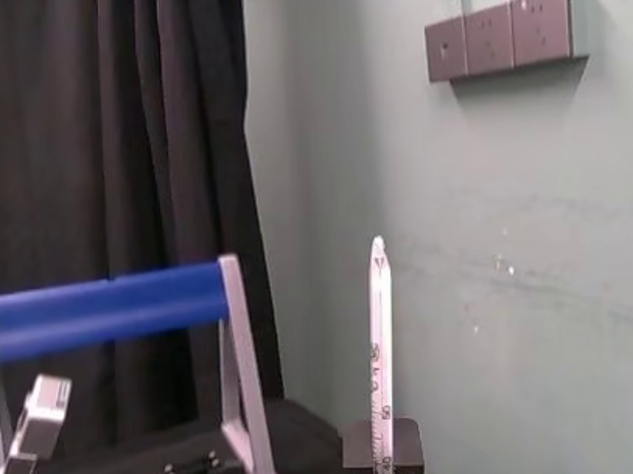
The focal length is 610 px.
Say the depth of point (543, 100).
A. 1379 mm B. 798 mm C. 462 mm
B.
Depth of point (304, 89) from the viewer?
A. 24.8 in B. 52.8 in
B.
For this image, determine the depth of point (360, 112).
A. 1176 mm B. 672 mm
A.
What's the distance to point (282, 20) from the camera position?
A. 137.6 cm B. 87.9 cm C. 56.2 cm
A.
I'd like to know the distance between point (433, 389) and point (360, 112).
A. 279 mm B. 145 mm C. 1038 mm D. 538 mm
D.
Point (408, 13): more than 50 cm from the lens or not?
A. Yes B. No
A.
